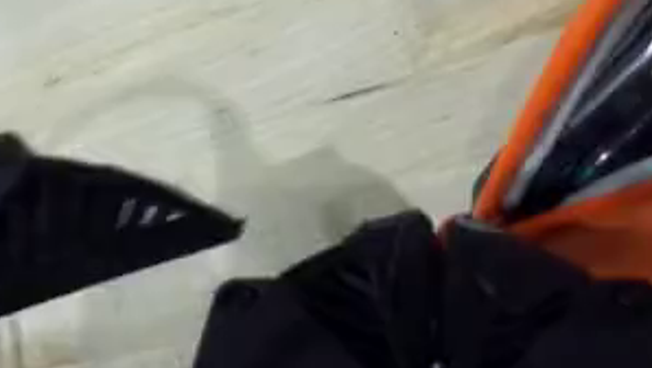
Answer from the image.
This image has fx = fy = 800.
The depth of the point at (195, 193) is 39.9 cm.
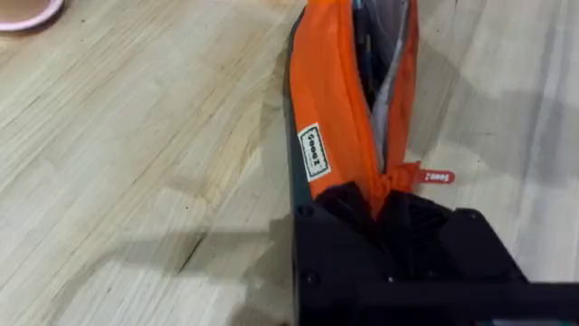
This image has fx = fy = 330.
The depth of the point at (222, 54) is 30.2 cm.
